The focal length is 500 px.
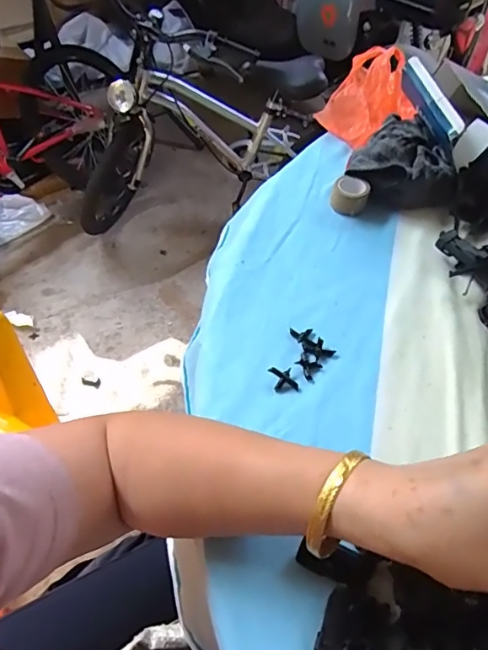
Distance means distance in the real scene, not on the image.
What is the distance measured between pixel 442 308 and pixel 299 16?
6.827ft

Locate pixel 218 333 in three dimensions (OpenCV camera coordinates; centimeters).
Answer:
(-2.2, 0.8, 44.0)

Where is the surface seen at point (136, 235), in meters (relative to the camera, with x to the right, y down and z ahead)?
(-0.382, -0.321, 1.803)

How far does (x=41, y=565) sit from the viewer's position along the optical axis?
27.1 centimetres

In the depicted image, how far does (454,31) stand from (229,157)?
0.838 metres

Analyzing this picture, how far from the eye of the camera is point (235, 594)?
311mm

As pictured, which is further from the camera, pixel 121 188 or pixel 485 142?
pixel 121 188

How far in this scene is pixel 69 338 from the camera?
1502 mm

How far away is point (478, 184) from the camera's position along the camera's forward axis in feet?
1.721

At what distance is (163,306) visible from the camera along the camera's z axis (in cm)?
159.4

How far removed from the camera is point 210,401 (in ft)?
1.304

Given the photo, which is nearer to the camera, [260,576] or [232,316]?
[260,576]

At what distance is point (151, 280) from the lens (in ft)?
5.593

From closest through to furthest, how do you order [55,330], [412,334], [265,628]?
[265,628], [412,334], [55,330]

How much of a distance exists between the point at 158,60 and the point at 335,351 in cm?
257.7

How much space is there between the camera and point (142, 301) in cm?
160.1

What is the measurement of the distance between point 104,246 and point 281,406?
1.482 metres

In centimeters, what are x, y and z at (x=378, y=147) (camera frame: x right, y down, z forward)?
(14.6, -19.4, 55.3)

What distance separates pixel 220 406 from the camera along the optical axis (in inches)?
15.48

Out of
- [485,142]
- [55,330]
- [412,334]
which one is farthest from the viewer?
[55,330]

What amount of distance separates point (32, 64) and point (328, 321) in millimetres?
1923

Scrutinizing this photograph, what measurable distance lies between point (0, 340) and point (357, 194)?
1.786ft

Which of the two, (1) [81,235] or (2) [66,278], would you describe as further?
(1) [81,235]
